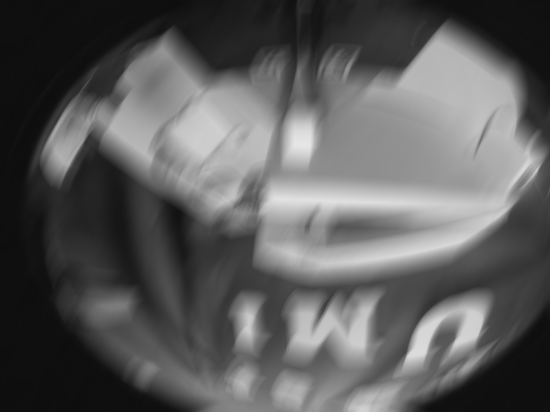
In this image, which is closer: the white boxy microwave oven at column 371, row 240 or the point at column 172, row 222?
white boxy microwave oven at column 371, row 240
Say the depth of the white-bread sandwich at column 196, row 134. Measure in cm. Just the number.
28.7
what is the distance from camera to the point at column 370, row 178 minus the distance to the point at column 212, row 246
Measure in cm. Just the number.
-77.5
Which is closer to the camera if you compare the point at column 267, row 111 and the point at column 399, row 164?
point at column 267, row 111
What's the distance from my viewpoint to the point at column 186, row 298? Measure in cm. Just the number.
78.0
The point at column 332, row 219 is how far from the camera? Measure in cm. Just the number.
31.2
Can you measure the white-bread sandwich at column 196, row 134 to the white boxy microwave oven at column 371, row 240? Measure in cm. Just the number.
35.3
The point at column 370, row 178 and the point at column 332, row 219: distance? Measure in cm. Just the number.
19.4
